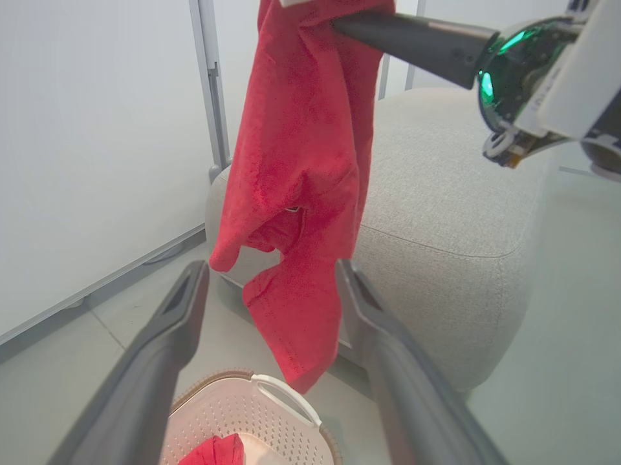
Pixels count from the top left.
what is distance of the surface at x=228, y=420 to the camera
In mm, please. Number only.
468
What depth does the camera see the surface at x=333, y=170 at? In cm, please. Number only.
17.1
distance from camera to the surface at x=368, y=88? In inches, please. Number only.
6.9
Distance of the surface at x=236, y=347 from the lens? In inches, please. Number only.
25.7
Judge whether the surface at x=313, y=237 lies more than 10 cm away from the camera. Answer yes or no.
Yes
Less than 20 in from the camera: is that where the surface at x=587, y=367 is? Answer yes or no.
No
